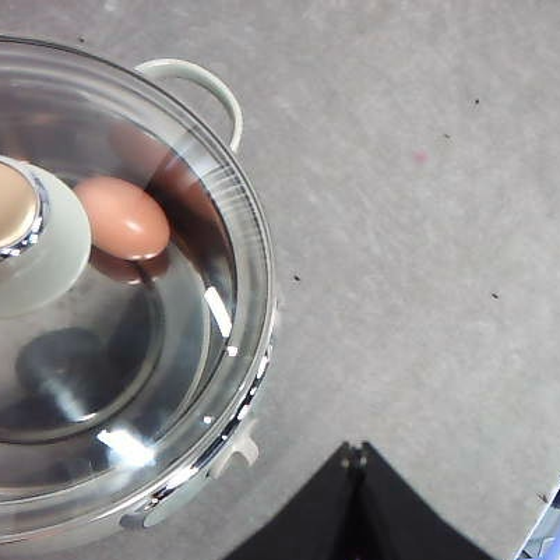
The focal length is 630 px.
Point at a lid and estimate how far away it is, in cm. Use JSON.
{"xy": [76, 370], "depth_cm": 39.2}
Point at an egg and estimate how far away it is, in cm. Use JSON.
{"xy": [129, 224], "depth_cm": 35.0}
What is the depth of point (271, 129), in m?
0.498
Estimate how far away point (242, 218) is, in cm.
33.0
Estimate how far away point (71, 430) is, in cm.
36.7
